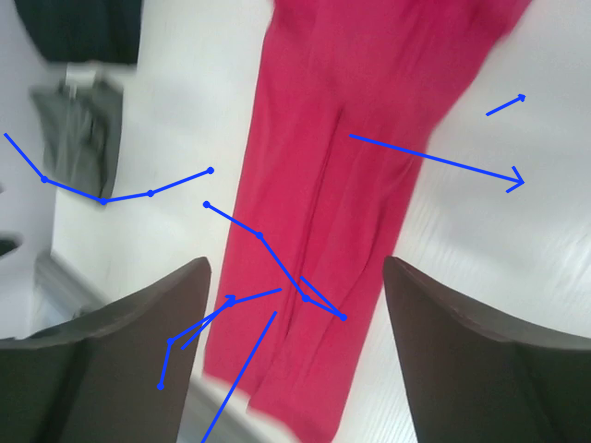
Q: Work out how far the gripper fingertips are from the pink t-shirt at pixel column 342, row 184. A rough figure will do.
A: 222 millimeters
